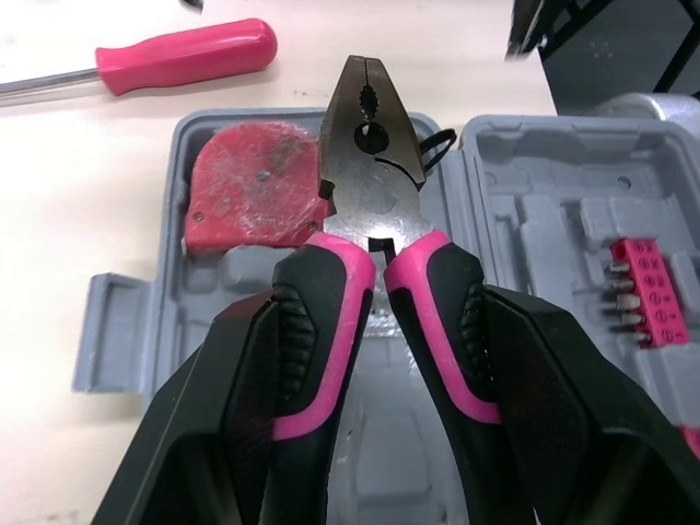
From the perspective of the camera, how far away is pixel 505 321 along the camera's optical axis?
0.075 m

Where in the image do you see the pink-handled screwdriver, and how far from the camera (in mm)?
(187,56), 217 mm

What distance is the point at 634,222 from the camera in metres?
0.188

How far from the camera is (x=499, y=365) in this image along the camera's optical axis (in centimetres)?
7.6

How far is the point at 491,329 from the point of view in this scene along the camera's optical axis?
79 mm

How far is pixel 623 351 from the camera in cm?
17.3

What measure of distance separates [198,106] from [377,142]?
0.159m

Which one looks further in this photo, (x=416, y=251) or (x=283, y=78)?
(x=283, y=78)

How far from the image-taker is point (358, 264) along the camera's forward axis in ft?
0.282

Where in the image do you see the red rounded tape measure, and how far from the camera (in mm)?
(253, 186), 181 mm

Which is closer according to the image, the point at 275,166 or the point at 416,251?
the point at 416,251

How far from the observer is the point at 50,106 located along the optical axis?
0.232m

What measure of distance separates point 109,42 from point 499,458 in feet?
0.960

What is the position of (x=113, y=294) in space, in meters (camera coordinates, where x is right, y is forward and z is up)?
(-0.089, 0.160, -0.012)

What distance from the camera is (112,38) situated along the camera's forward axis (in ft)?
0.821

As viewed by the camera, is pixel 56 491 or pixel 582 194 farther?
pixel 582 194

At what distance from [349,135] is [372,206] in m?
0.021

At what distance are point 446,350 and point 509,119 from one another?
15.4 centimetres

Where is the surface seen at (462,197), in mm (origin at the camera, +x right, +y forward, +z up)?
(51, 195, 30)
